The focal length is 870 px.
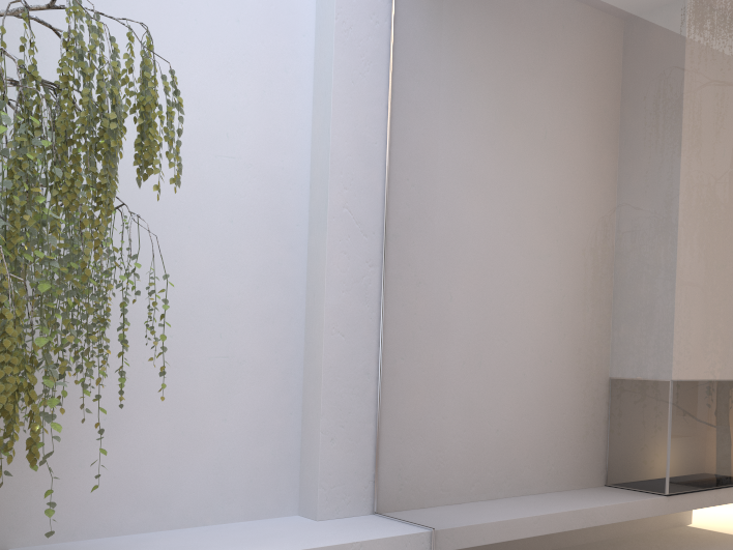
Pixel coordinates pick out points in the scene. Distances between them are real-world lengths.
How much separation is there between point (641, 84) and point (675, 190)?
0.42 metres

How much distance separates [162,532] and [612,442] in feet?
6.59

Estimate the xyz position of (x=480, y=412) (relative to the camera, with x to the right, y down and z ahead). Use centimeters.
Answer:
(46, 56, 355)

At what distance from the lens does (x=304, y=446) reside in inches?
166

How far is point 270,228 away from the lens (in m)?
4.25

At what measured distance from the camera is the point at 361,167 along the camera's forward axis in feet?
14.0

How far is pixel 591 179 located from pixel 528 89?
1.80ft

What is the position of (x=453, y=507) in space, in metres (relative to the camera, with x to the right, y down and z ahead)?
(0.37, 0.98, 3.65)

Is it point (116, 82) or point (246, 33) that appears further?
point (246, 33)

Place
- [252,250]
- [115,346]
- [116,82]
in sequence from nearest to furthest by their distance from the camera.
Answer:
[116,82], [115,346], [252,250]

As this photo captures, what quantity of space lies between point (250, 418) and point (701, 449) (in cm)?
222

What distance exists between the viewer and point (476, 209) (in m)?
3.69

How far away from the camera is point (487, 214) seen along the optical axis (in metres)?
3.63

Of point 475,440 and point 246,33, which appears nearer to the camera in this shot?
point 475,440

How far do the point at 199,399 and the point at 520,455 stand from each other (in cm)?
148

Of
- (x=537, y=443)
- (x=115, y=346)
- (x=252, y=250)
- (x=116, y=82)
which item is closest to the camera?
(x=116, y=82)

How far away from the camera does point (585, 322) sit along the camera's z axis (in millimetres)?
3060

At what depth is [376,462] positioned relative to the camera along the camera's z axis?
4.22 metres

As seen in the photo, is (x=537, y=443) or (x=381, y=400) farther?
(x=381, y=400)

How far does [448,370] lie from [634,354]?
1.09m

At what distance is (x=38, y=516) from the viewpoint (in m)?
3.70

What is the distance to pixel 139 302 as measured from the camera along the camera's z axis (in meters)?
3.94

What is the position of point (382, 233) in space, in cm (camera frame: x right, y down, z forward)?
(8, -19, 431)
